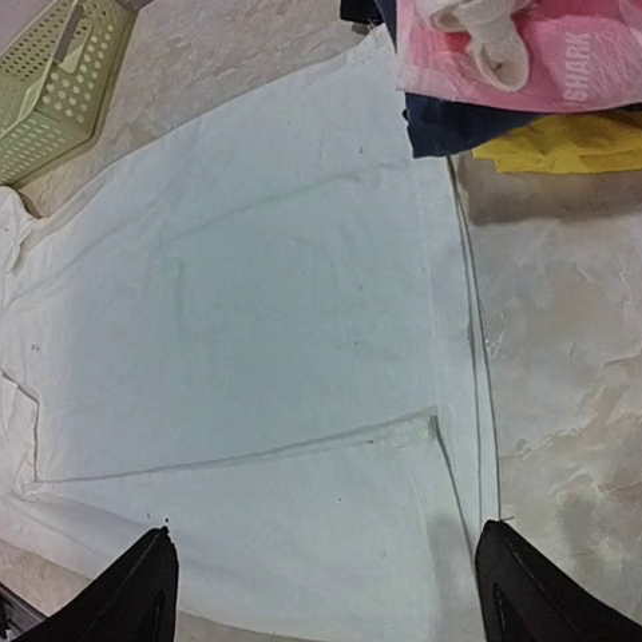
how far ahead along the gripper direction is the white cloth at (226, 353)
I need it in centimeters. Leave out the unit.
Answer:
18.9
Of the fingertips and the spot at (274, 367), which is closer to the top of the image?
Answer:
the spot at (274, 367)
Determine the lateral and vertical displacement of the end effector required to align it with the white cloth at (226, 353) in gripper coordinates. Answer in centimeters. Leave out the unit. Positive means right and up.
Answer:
(-6.1, -5.3)
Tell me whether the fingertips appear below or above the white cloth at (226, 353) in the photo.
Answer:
below
